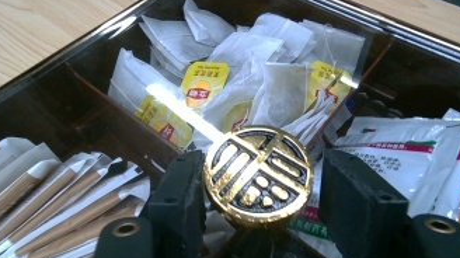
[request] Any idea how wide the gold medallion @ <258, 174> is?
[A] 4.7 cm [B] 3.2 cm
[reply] B
